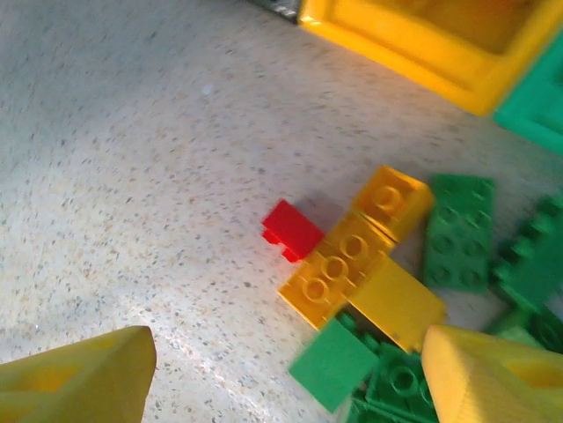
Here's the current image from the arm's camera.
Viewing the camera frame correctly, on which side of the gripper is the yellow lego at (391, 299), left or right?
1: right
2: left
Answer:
1
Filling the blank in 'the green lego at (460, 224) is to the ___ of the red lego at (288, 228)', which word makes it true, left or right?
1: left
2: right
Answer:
2
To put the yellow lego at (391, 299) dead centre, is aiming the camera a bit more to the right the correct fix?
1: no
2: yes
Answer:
2
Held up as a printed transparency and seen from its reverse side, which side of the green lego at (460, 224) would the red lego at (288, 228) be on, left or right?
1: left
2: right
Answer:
2
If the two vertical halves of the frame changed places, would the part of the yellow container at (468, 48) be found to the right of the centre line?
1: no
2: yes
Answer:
1
